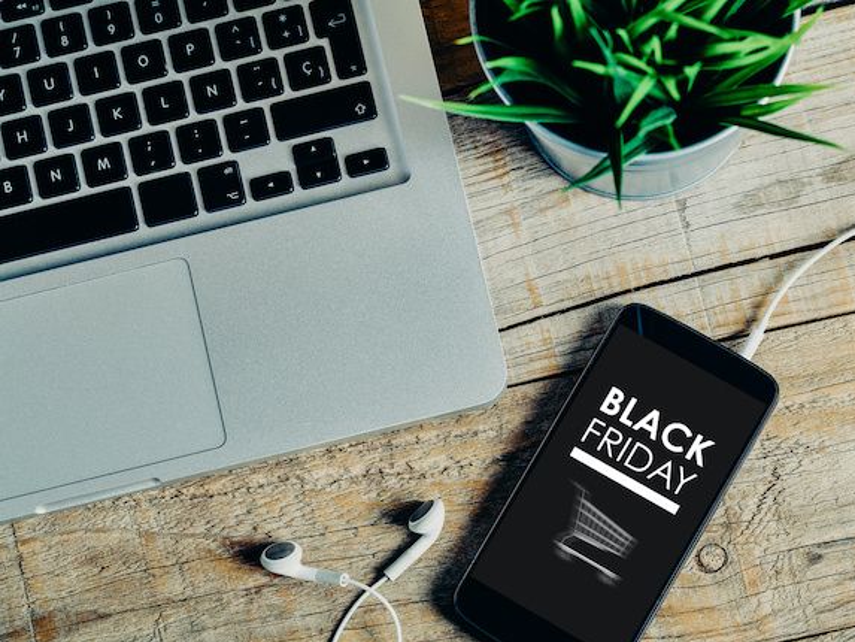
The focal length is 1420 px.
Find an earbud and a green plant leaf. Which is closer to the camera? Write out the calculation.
Earbud: pixel (294, 568), depth ≈ 59.4 cm
Green plant leaf: pixel (500, 111), depth ≈ 49.5 cm
Compare the depths: 49.5 < 59.4
Closer: green plant leaf
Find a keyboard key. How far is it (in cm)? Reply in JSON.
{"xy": [323, 111], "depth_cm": 57.0}
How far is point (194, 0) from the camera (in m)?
0.576
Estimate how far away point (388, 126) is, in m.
0.574
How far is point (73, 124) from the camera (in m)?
0.578
